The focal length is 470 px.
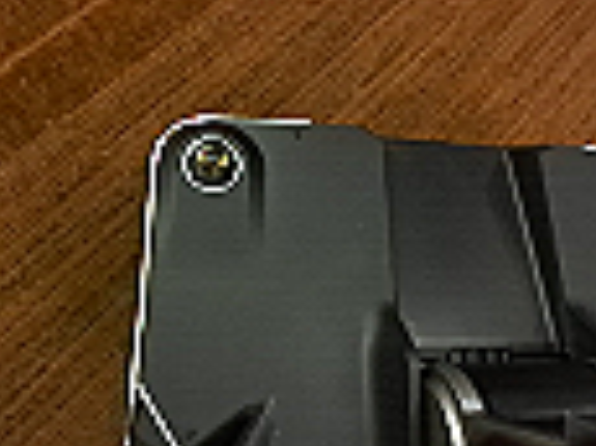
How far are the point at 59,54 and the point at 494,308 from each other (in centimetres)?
68.9

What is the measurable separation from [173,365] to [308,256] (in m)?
0.15

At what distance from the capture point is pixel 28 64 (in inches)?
27.95

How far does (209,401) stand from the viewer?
0.40 m

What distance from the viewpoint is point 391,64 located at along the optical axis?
2.661ft

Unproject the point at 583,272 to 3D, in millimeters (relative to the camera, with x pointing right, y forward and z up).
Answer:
(307, 481, -53)

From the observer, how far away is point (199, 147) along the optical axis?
0.45 meters

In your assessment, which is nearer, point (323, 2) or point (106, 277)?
point (106, 277)

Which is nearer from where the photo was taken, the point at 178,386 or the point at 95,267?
the point at 178,386

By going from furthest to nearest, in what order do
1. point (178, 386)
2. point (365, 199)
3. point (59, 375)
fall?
point (59, 375) > point (365, 199) > point (178, 386)

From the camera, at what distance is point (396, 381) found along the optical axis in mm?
411

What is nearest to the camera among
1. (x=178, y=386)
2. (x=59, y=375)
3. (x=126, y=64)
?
(x=178, y=386)

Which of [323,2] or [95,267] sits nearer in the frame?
[95,267]

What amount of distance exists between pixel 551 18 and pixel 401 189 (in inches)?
26.14

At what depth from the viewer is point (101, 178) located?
0.70 metres

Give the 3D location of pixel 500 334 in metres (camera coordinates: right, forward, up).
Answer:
(0.207, 0.466, -0.115)

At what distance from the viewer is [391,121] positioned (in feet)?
2.60

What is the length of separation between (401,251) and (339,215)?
0.08 m

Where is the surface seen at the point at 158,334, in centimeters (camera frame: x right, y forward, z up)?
(-11.7, 41.0, -9.4)

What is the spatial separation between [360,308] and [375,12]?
1.982 feet

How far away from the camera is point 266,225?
44.1cm

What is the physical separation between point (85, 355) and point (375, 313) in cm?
42.8

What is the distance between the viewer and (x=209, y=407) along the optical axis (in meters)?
0.40
